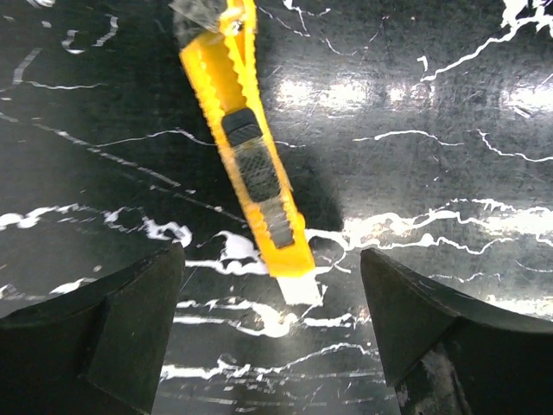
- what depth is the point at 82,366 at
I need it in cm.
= 7.3
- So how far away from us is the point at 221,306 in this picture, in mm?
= 176
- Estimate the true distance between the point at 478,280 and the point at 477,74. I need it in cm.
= 11.0
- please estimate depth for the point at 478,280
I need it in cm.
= 18.8
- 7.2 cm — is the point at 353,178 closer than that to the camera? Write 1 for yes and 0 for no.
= 0
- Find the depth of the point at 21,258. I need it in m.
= 0.157
